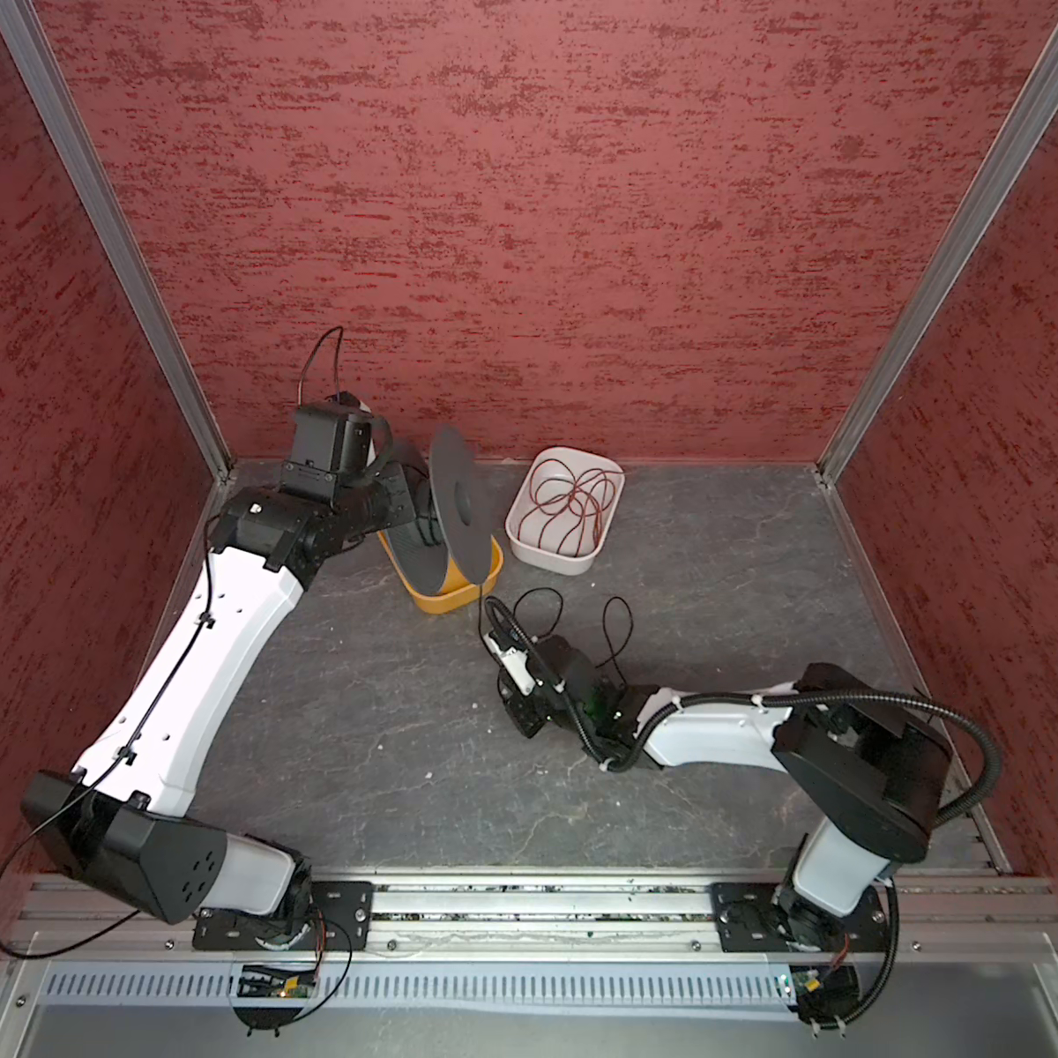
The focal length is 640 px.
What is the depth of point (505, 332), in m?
1.036
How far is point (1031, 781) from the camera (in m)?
0.804
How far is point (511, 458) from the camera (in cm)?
127.0
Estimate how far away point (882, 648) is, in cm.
100.6
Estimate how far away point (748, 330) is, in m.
1.034
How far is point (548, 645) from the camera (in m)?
0.729
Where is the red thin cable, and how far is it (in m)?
(570, 502), 1.175 m
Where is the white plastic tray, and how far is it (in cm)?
(565, 499), 117.9 cm
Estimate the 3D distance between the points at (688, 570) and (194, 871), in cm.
85.0
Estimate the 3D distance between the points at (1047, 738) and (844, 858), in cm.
42.2
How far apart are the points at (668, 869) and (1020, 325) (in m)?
0.828
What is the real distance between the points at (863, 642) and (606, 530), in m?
0.438
